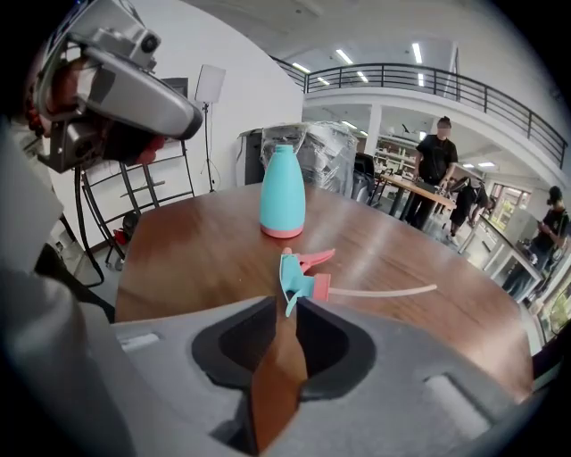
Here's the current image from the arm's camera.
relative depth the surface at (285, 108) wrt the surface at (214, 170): 29.8 cm
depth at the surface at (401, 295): 13.7 cm
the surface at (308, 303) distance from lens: 9.2 cm
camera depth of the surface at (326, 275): 13.3 cm
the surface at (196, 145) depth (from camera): 121.4 cm
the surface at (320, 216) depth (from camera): 29.8 cm
